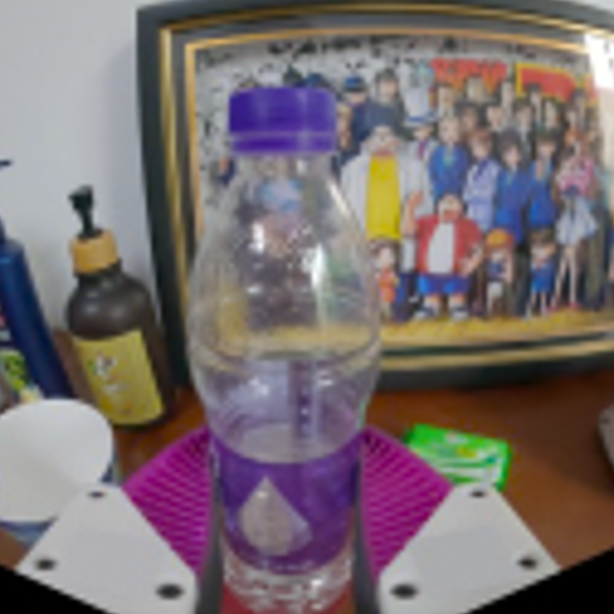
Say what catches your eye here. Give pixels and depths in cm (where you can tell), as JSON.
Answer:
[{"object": "white cup", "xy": [36, 460], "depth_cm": 20.8}, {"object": "blue pump bottle", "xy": [2, 285], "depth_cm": 26.7}, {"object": "wooden table", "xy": [562, 499], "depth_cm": 24.5}, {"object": "clear plastic water bottle", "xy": [285, 353]}, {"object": "amber pump bottle", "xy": [114, 328], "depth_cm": 28.9}]

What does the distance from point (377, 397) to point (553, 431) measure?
0.16 metres

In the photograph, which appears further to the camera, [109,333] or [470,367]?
[470,367]

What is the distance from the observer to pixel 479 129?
30.0cm

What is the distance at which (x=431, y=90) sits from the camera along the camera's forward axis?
295 mm

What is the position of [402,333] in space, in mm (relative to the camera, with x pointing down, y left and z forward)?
(24, -81, 358)

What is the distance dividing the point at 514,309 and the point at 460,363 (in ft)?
0.22

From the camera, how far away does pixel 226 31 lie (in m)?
0.28

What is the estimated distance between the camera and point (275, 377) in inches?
3.58

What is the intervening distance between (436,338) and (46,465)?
314mm

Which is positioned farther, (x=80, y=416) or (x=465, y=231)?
(x=465, y=231)

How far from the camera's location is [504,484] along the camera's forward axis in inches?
10.56

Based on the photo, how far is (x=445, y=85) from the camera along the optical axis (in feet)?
0.96

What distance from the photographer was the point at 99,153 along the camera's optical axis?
38.3 centimetres

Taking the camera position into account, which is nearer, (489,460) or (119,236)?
(489,460)

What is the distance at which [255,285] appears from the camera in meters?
0.09

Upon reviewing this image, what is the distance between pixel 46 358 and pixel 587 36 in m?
0.55

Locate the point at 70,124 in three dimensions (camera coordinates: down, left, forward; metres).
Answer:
(-0.188, 0.251, 0.370)
